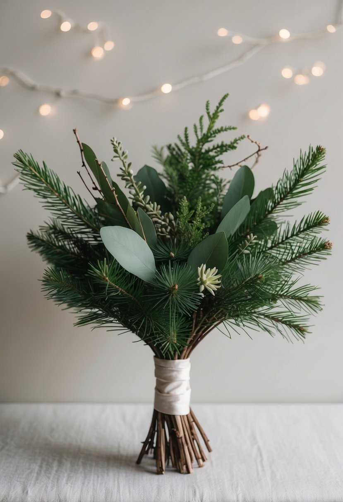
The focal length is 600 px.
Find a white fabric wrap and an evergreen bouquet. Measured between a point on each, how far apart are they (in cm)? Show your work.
White fabric wrap: at (172, 386), depth ≈ 67.6 cm
Evergreen bouquet: at (179, 260), depth ≈ 63.3 cm
Gap across the image ≈ 14.3 cm
Depth gap = 67.6 − 63.3 = 4.3 cm
Total distance = √(gap across the image² + depth gap²) = √(14.3² + 4.3²) = 14.9 cm
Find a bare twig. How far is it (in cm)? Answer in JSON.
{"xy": [114, 193], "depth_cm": 60.1}
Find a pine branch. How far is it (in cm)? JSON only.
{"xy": [57, 197], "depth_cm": 64.4}
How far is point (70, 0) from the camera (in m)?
0.82
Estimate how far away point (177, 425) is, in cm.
67.4
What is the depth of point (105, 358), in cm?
86.5
